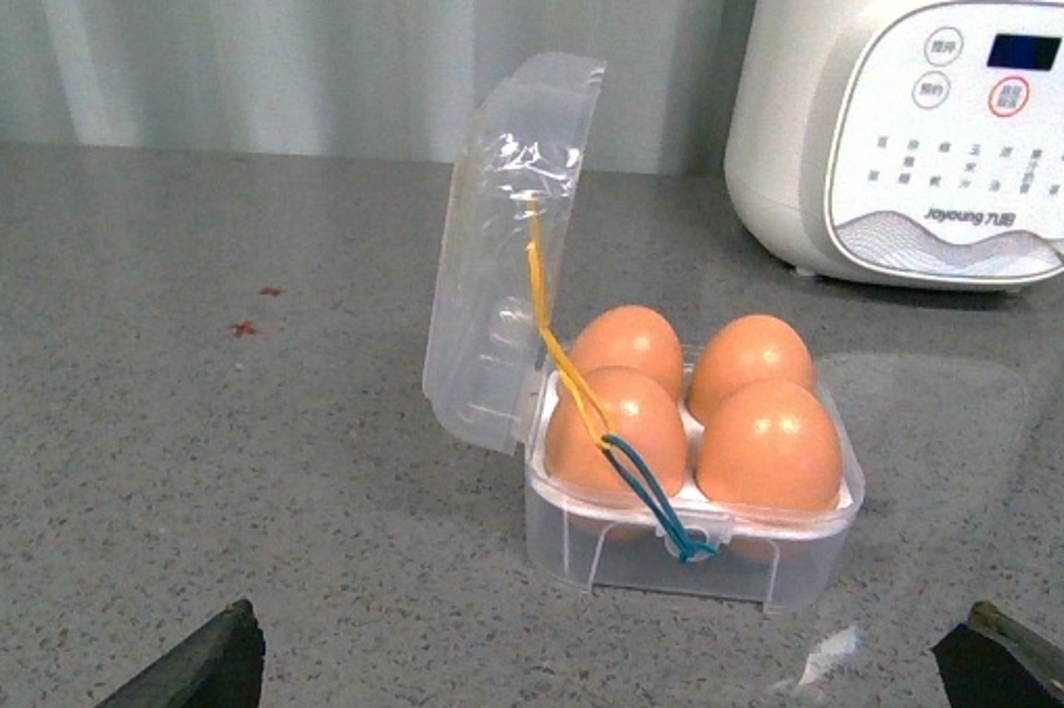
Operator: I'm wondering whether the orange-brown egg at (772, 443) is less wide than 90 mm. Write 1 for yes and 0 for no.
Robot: 1
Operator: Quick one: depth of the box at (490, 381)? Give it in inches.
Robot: Around 9.2 in.
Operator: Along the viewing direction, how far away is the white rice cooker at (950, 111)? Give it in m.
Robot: That's 0.394 m.
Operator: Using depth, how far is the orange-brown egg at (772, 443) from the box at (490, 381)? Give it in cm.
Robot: approx 8.0 cm
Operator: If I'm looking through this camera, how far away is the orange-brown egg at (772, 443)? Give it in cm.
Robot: Estimated at 23.0 cm.
